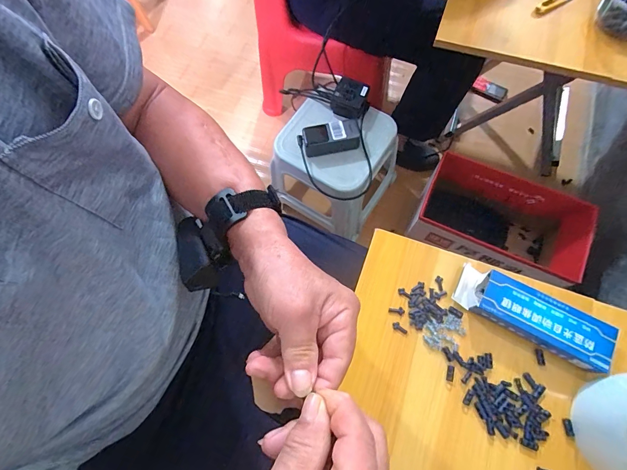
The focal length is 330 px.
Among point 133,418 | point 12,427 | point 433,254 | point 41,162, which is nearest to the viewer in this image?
point 41,162

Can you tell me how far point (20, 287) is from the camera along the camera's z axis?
18.9 cm

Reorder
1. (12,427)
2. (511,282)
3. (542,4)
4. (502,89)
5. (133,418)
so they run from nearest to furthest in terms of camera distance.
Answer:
(12,427) < (133,418) < (511,282) < (542,4) < (502,89)

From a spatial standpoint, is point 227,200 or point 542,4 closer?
point 227,200

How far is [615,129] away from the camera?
3.282ft

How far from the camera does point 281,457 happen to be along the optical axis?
0.610 feet

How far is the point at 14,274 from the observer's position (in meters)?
0.19

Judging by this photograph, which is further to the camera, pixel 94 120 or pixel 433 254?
pixel 433 254

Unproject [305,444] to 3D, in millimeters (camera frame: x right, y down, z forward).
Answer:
(-4, 120, 188)

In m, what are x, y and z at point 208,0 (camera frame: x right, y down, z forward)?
(-0.488, -1.090, 1.530)

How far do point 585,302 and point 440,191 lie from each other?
2.034 feet

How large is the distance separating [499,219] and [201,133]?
94.1cm

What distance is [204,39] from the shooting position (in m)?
1.45

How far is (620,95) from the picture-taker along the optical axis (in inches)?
38.31

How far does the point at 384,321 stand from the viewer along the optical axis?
0.43m

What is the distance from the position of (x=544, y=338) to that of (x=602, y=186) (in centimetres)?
86.5

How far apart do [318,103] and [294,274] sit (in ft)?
2.39

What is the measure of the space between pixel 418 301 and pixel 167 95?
382mm

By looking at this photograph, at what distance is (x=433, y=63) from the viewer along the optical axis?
0.80 m

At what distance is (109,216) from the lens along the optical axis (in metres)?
0.25

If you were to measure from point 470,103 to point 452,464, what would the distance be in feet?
3.78

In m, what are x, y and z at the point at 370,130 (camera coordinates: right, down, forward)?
(0.146, -0.267, 0.842)

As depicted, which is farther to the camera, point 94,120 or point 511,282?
point 511,282
